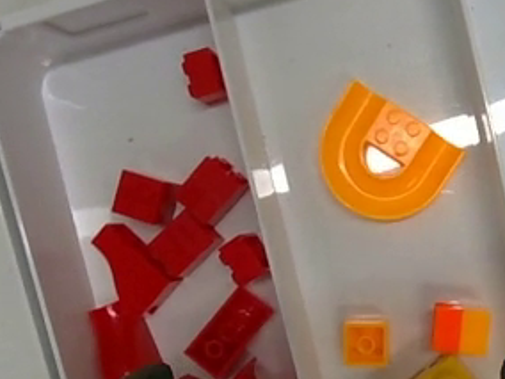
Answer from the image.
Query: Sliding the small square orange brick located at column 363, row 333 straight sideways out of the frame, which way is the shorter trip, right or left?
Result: Right
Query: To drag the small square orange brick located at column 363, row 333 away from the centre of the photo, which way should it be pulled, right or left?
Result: Right
